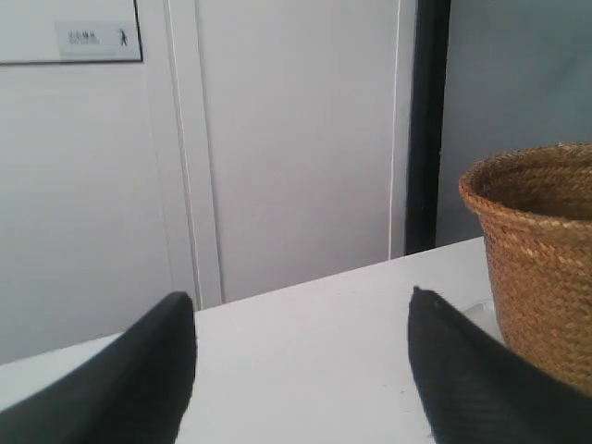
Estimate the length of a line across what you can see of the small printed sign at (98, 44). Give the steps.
Real size ≈ 6.7 cm
Opposite edges: (98, 21), (98, 60)
Size in the image = 60 − 21 = 39 px
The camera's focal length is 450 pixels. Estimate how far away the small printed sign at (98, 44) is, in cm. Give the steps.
Distance = focal length × real size / size in the image = 450 × 6.7 / 39 = 77.3 cm
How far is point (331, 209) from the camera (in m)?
1.096
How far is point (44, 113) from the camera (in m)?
0.826
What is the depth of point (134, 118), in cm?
89.0
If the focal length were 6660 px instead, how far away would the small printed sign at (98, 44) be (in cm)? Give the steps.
Distance = focal length × real size / size in the image = 6660 × 6.7 / 39 = 1144.2 cm
